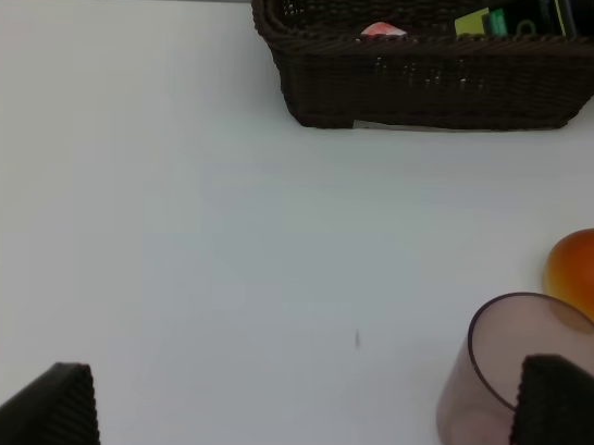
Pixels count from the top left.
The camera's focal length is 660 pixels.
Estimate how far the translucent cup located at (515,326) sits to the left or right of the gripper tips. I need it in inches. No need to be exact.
right by 4 inches

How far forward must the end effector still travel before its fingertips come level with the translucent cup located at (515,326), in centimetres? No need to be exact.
about 19 centimetres

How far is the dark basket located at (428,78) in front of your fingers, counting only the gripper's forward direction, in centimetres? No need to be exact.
about 39 centimetres

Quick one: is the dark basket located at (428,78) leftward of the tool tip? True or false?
false

